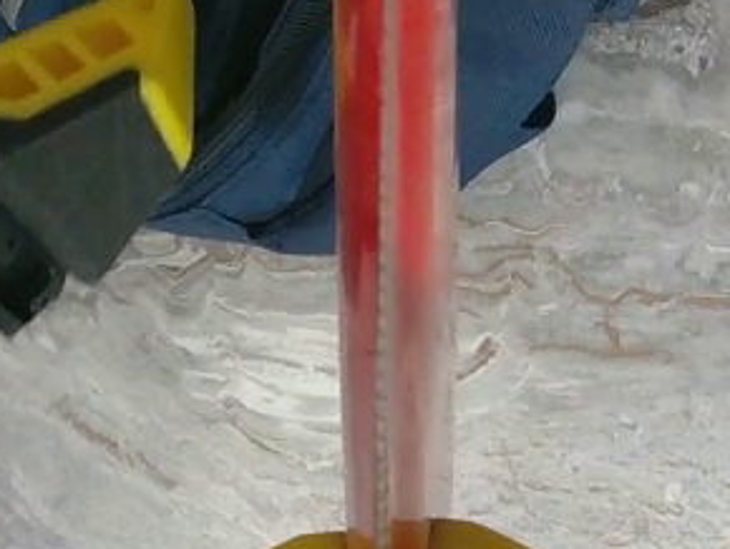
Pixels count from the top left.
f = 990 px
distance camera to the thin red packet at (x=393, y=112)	73 mm
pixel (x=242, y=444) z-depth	419 mm
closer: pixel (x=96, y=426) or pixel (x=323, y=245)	pixel (x=323, y=245)
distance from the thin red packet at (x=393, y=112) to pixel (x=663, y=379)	202 mm
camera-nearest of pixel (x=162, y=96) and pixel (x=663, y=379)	pixel (x=162, y=96)
